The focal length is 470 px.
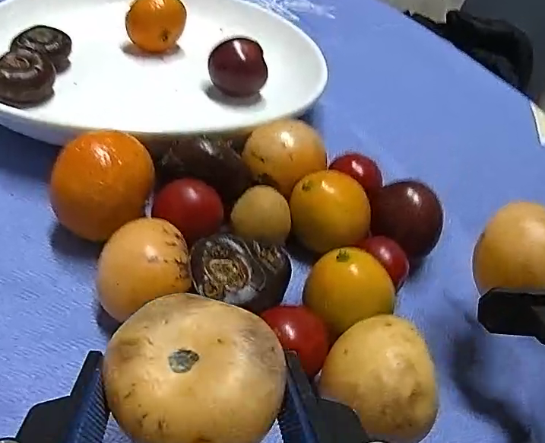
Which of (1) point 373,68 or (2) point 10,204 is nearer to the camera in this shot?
(2) point 10,204

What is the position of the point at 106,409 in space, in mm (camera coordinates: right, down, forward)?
(-40, 46, 103)

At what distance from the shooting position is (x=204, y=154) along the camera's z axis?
0.203 m

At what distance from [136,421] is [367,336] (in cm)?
7.9

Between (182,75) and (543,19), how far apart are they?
146.0cm

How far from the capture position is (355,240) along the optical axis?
0.209m

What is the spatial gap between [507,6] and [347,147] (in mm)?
1439

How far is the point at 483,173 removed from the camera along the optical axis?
0.327 metres

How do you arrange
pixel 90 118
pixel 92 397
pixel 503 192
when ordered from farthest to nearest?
pixel 503 192 → pixel 90 118 → pixel 92 397

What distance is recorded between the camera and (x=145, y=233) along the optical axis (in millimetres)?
159

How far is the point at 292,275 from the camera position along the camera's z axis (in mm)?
209

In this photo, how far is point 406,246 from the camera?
8.48 inches

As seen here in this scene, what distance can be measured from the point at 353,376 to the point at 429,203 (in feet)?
0.365

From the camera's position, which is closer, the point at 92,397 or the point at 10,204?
the point at 92,397

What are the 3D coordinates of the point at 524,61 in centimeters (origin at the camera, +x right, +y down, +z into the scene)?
(71.2, -44.0, 111.1)

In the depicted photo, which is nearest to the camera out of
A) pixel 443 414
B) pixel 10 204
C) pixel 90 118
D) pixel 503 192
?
pixel 443 414

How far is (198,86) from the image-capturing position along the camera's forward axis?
30.5cm

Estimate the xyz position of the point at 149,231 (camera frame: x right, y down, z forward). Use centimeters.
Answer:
(-4.3, 0.4, 16.0)

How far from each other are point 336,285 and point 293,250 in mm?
54

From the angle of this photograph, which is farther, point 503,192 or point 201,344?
point 503,192

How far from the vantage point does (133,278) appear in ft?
0.501

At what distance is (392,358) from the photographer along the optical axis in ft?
0.442

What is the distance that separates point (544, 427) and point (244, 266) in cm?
15.8
